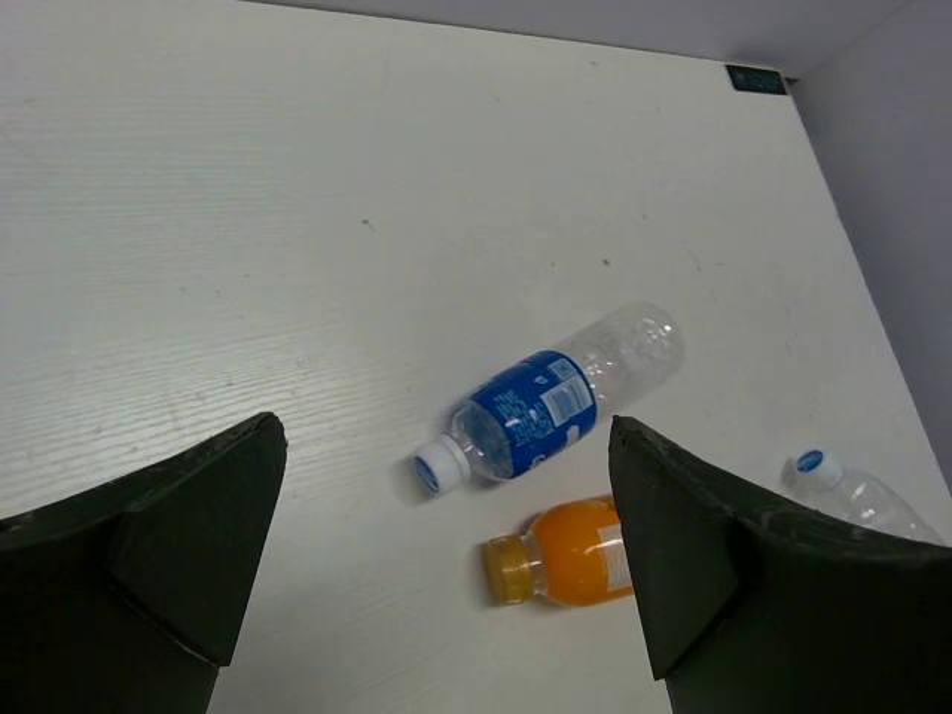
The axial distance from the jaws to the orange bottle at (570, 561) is 4 cm.
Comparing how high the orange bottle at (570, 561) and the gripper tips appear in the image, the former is lower.
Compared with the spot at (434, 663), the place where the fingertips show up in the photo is higher.
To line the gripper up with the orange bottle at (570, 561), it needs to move 7 cm to the right.
